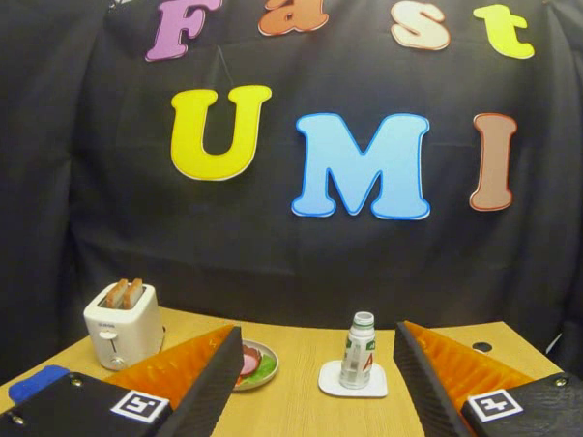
Relative to the camera, point (332, 95) is deeper than point (355, 348) by 168 millimeters.
Of point (153, 163) and point (404, 95), the one in front from the camera's view is point (404, 95).
The estimated depth of point (72, 238) from the camera is 687 millimeters.
Straight-line distance, point (153, 163) to point (404, 95): 535 millimeters.
In camera coordinates, point (571, 87) has a depth of 431 millimeters.
Along the camera's viewing axis, point (411, 198) is 546 millimeters out.
Straight-line distance, point (571, 87) to point (72, 238): 1277 millimeters.
